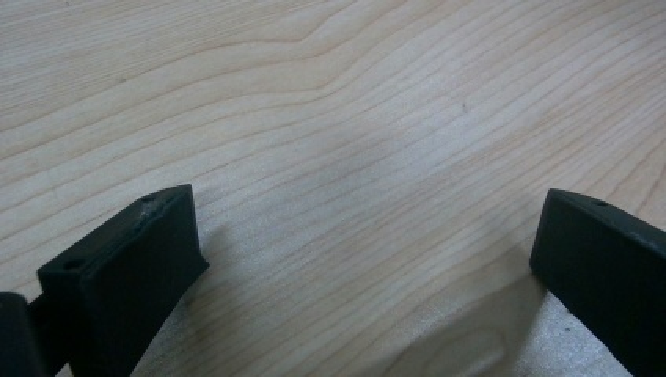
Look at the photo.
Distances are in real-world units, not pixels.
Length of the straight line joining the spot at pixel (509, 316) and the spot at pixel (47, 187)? Approx. 0.14 m.
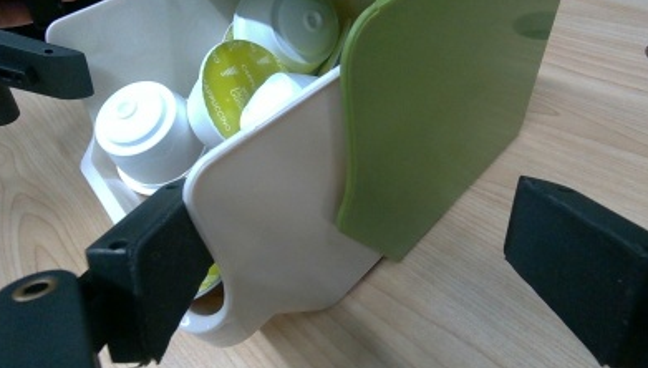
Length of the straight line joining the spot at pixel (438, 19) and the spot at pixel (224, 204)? Approx. 0.08 m.
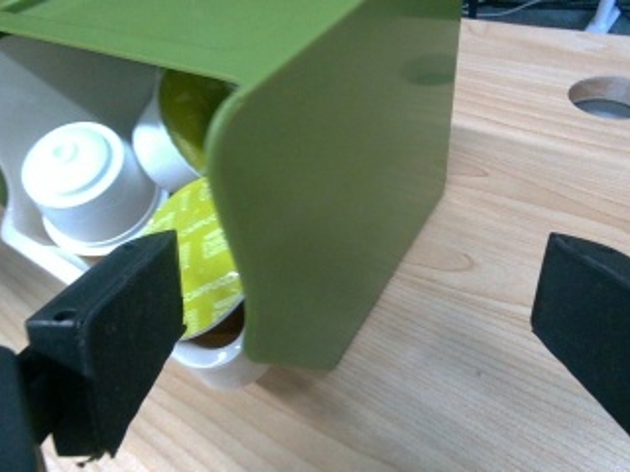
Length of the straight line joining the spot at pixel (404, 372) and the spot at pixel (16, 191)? Approx. 0.17 m.
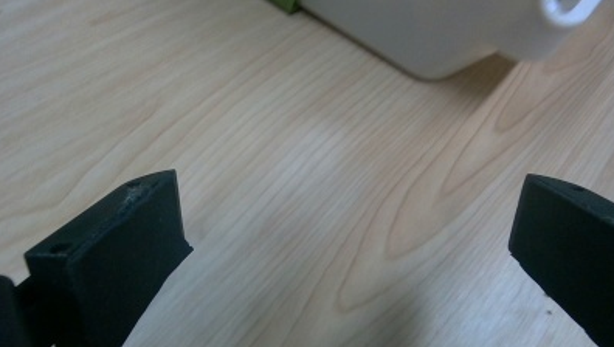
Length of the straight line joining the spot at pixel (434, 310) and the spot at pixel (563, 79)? Approx. 0.15 m.
